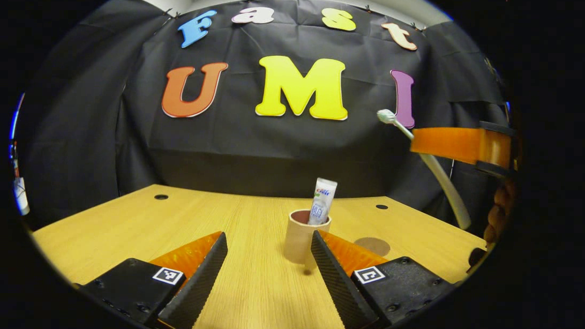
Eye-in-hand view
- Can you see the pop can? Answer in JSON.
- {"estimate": false}
- If I'm looking through this camera, how far away is point (367,70) (cm)? Answer in JSON.
- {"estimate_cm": 58.8}
- What's the depth to point (256,216) (cm)? Answer in JSON.
- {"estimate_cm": 44.4}
- Is a coaster in the frame? Answer in JSON.
- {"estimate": true}
- Point to the toothpaste. Answer in JSON.
- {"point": [323, 208]}
